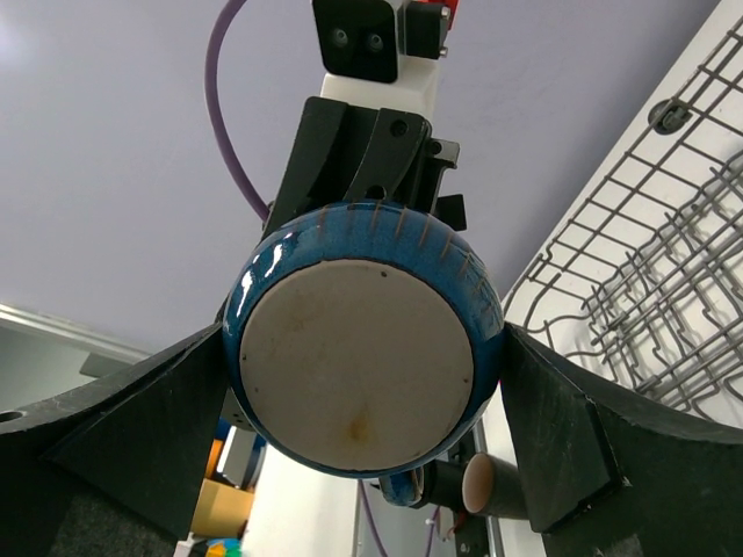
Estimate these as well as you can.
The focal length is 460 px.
Edge to edge, the blue mug spans 7.5 cm.
From where the picture was taken, the blue mug is about 11.6 cm away.
